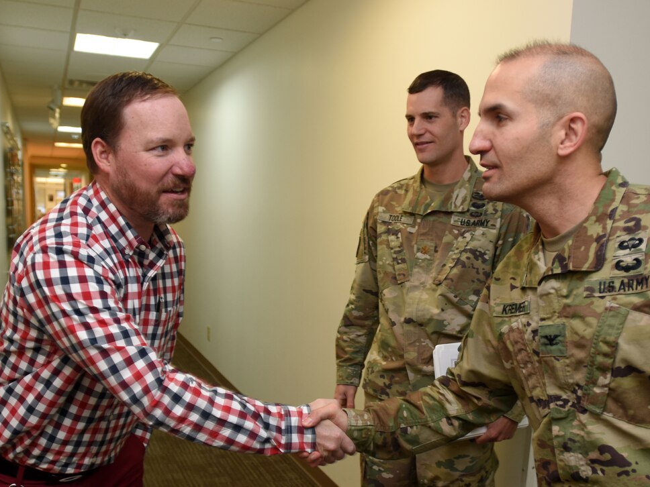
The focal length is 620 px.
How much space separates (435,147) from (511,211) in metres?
0.34

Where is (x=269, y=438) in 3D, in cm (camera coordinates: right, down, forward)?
(-13, 46, 146)

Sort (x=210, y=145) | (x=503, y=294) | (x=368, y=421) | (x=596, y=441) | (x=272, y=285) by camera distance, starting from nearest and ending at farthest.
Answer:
(x=596, y=441), (x=503, y=294), (x=368, y=421), (x=272, y=285), (x=210, y=145)

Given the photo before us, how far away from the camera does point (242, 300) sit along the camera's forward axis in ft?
17.0

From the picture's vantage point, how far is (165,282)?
1.61 m

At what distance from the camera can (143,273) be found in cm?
152

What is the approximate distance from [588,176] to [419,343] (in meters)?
0.97

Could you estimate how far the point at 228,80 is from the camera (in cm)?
559

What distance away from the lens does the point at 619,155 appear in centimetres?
206

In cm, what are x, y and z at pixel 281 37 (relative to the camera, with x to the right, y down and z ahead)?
(-31, -146, 437)

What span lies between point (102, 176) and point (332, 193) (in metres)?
2.11

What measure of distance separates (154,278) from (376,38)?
2.01 metres

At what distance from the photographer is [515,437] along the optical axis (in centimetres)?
215

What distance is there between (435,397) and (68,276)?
36.6 inches

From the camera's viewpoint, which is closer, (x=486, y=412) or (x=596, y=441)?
(x=596, y=441)

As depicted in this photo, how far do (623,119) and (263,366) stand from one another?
323 centimetres

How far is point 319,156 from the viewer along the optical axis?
374 cm

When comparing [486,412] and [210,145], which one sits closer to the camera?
[486,412]

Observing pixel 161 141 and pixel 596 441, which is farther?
pixel 161 141

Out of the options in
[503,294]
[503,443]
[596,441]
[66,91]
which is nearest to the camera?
[596,441]

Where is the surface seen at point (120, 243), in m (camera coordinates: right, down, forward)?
(-0.48, 0.00, 1.46)

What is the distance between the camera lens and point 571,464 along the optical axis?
1.17 m

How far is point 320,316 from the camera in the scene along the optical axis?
3679 mm
